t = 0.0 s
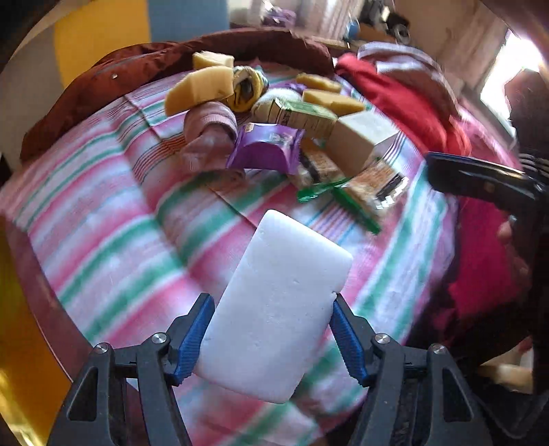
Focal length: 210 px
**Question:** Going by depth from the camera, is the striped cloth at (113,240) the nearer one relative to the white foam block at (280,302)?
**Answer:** No.

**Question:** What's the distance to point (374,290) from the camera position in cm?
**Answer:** 17.5 cm.

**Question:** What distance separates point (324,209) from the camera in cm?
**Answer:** 20.3 cm.

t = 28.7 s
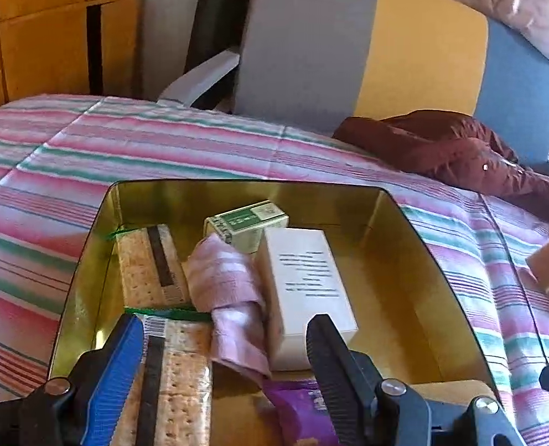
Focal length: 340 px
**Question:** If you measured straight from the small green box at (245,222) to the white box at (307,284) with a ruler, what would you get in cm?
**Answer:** 9.3 cm.

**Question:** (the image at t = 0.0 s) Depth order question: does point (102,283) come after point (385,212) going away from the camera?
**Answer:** No.

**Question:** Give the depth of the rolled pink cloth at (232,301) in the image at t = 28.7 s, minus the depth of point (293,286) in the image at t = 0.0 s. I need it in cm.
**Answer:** 10.2 cm.

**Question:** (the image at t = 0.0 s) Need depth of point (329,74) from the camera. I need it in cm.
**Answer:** 40.8 cm.

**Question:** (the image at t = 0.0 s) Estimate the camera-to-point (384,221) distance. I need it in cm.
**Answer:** 21.3 cm.

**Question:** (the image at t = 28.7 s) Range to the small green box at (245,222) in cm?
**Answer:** 29.1 cm.

